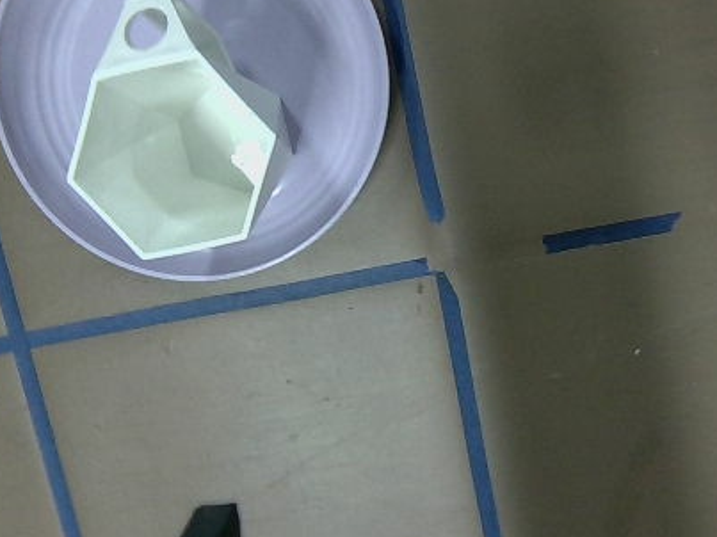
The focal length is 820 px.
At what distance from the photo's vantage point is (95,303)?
0.471 m

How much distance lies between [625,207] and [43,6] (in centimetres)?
31.6

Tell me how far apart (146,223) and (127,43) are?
7.7 centimetres

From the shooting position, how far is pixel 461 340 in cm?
45.4

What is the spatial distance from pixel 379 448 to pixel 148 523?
14.2 centimetres

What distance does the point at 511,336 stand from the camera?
45.1cm

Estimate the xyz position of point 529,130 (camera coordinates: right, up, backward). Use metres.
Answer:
(0.090, 0.072, -0.423)

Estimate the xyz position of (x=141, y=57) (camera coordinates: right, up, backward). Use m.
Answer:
(-0.087, 0.085, -0.335)

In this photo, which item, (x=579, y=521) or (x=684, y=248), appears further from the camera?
(x=579, y=521)

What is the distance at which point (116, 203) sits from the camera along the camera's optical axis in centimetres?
36.3

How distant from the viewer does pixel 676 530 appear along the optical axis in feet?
1.537

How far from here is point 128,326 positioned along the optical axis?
0.473m

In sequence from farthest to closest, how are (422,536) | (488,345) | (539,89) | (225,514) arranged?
(422,536) > (488,345) > (539,89) > (225,514)

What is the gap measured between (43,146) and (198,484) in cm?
20.6

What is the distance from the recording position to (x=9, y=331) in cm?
48.0

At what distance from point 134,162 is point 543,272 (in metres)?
0.216

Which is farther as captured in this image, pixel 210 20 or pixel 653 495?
pixel 653 495

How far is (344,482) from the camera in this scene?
0.482 meters

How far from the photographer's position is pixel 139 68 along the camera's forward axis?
0.334 metres

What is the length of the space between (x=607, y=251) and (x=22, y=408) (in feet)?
1.110

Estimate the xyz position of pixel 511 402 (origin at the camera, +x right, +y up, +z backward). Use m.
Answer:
(0.086, -0.075, -0.460)

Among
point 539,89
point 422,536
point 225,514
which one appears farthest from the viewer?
point 422,536

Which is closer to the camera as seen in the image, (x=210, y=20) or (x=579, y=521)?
(x=210, y=20)
